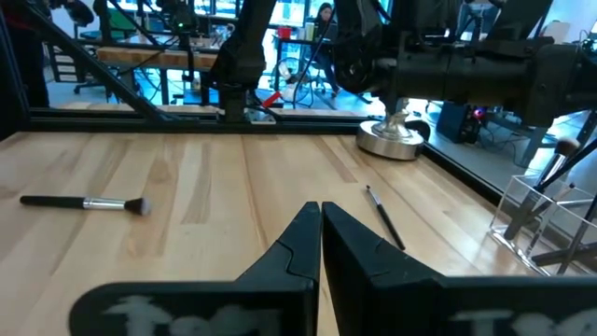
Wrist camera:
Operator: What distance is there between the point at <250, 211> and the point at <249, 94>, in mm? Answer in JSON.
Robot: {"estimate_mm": 301}
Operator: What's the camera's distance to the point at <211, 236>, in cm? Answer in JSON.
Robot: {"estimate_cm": 32.4}
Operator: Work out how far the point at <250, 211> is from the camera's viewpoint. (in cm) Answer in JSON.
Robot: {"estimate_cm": 37.2}
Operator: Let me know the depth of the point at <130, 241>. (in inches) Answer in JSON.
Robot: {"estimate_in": 12.0}
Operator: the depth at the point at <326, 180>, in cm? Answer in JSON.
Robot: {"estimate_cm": 46.5}
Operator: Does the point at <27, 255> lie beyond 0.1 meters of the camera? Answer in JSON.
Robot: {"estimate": true}
